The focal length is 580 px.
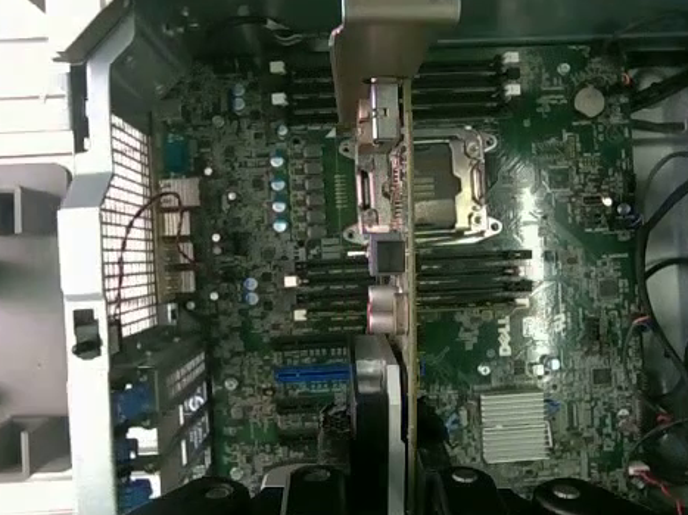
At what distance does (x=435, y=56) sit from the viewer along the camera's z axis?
1.256 feet

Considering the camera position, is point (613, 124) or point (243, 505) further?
point (613, 124)

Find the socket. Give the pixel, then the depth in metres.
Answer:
(457, 186), 0.380 metres

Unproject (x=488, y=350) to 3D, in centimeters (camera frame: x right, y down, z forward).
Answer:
(9.6, 6.2, 38.4)

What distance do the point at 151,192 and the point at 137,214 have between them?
0.104 ft

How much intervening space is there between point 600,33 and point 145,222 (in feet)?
1.02

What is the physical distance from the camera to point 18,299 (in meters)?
0.40

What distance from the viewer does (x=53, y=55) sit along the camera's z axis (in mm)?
238

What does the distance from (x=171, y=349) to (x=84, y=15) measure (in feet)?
0.57

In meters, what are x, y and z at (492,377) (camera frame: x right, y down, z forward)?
(0.099, 0.080, 0.384)

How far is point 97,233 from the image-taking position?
0.23 m

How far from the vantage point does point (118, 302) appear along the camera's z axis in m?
0.27

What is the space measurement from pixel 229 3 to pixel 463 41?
160 mm

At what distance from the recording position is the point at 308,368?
38.1cm

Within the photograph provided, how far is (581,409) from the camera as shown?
0.39m

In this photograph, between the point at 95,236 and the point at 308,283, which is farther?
the point at 308,283

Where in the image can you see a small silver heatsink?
(517,425)

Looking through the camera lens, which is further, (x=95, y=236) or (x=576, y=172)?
(x=576, y=172)

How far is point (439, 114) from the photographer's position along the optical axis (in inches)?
15.00
